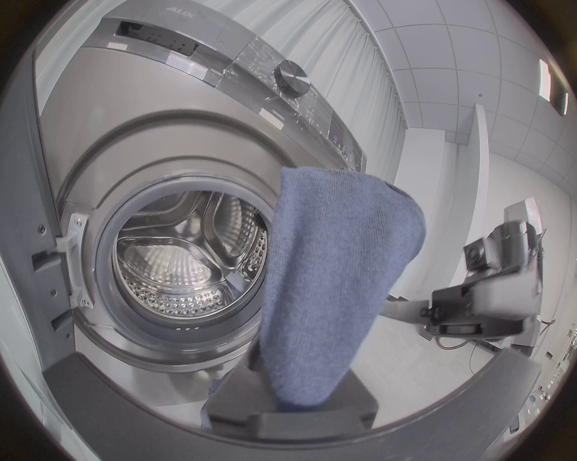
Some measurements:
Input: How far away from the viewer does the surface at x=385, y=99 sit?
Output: 138.0 cm
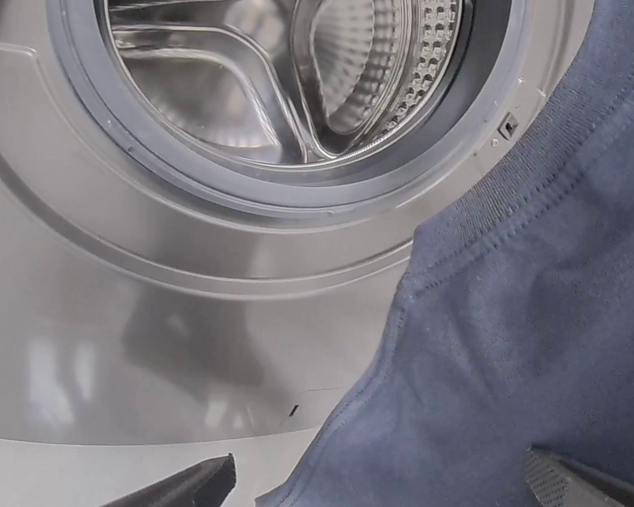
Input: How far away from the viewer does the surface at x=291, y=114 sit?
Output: 47.1 cm
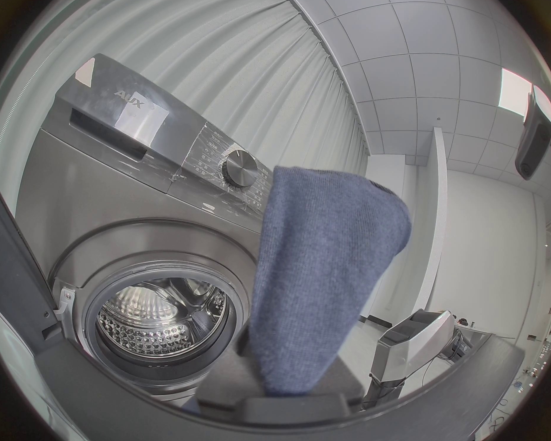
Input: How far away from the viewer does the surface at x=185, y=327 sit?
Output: 46.6 cm
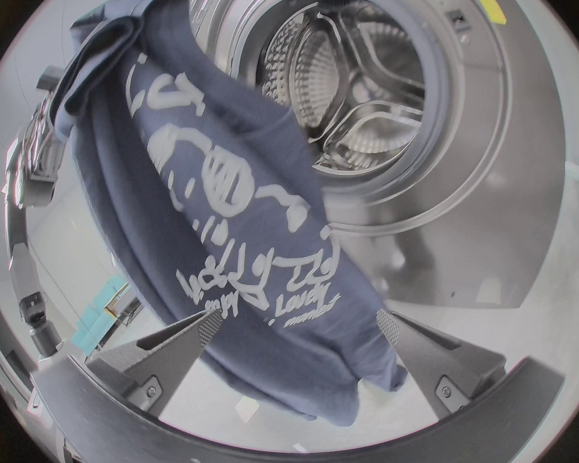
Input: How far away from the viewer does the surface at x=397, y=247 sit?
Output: 24.6 cm
